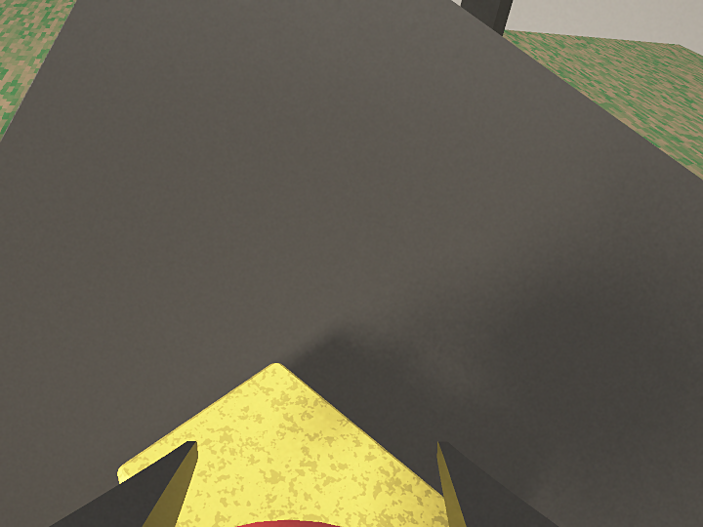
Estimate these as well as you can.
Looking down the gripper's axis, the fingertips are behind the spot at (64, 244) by 0.162 metres.
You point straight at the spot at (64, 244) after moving 0.147 metres left and 0.014 metres up.
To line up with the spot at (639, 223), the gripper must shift right.
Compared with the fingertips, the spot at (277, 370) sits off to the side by 0.020 metres left.
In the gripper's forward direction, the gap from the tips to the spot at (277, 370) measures 0.071 metres.
